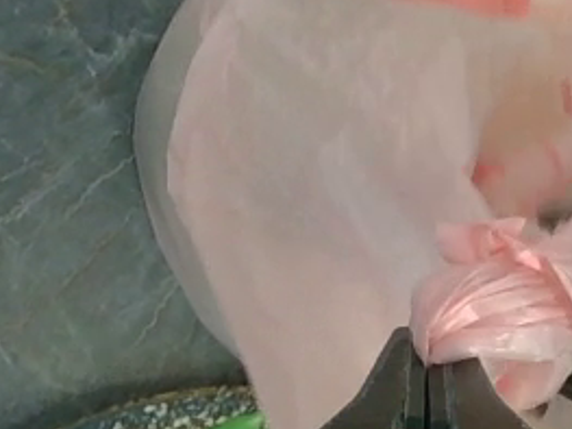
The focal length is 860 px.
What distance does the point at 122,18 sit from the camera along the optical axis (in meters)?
0.363

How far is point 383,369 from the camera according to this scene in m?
0.121

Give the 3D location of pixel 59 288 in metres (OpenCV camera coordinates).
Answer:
(-0.085, 0.029, 0.347)

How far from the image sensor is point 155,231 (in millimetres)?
362

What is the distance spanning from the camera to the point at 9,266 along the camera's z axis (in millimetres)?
339

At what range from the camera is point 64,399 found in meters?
0.345

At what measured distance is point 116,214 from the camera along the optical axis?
14.08 inches

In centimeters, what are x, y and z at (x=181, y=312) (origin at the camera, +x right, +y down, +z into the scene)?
(-4.2, 4.1, 36.7)

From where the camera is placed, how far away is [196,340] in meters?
0.369

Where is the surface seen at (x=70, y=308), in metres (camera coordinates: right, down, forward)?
(-0.081, 0.036, 0.348)

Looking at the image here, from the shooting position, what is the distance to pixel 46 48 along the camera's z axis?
0.350 metres

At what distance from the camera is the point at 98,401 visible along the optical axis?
35.0cm
